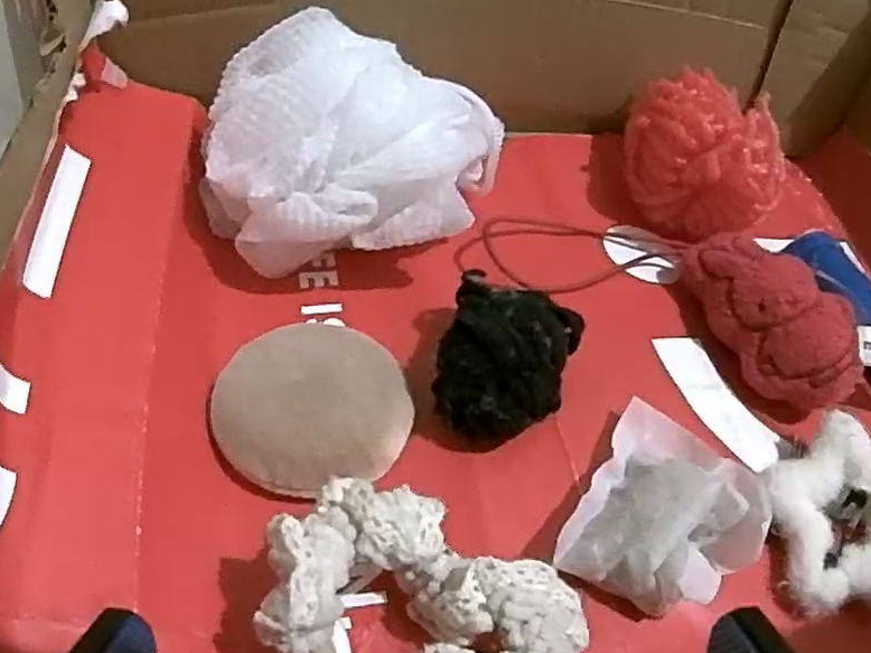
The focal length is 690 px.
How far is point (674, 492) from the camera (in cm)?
16.7
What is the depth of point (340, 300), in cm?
21.4
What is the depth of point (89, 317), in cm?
16.7
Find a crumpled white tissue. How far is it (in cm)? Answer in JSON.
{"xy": [664, 526], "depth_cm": 16.0}
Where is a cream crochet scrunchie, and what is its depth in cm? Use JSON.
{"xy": [415, 617], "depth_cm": 15.3}
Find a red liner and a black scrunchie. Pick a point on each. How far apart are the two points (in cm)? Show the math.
Red liner: at (91, 427), depth ~ 15.4 cm
Black scrunchie: at (499, 360), depth ~ 17.0 cm
Offset in the image plane ~ 10.2 cm
Depth offset = 17.0 - 15.4 = 1.6 cm
Straight-line distance = sqrt(offset in the image plane**2 + depth offset**2) = sqrt(10.2**2 + 1.6**2) = 10.3 cm
